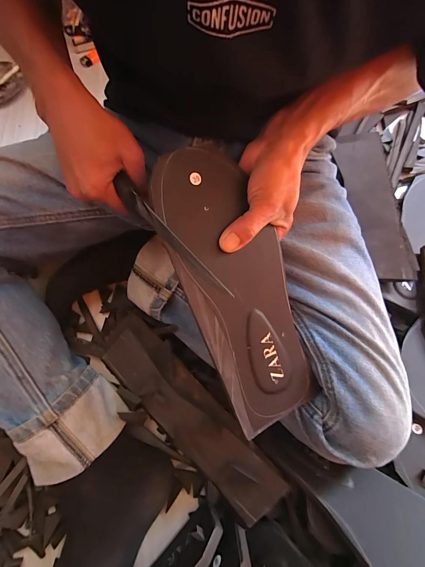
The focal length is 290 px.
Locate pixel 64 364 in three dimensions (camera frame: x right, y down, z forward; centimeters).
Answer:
(-17.6, 9.6, 34.9)

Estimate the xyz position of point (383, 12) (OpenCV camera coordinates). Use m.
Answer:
(0.114, -0.181, 0.197)

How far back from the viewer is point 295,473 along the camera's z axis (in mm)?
315

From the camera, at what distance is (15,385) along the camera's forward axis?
313 mm

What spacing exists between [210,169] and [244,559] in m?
0.346

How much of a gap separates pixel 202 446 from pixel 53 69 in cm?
39.3

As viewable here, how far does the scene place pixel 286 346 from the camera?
284 mm

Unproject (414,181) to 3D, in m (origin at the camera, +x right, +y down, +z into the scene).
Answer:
(0.334, -0.168, 0.485)

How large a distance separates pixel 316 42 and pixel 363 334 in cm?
24.8

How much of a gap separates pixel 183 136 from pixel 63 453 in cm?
36.1

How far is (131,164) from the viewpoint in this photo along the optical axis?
0.268 metres

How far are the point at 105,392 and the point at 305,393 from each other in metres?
0.241

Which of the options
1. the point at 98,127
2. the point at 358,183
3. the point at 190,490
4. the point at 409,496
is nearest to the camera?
the point at 98,127

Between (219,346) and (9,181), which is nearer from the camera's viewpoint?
(219,346)

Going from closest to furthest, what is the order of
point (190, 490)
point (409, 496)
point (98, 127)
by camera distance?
point (98, 127) → point (409, 496) → point (190, 490)

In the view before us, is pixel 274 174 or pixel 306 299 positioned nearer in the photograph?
pixel 274 174

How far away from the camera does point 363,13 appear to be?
195 mm

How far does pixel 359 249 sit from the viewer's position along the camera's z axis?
33.7cm

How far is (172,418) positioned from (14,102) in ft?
2.205

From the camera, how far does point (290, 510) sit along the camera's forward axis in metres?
0.321

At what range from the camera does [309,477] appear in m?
0.309

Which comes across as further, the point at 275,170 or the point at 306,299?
the point at 306,299

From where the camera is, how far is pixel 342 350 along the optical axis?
11.08 inches
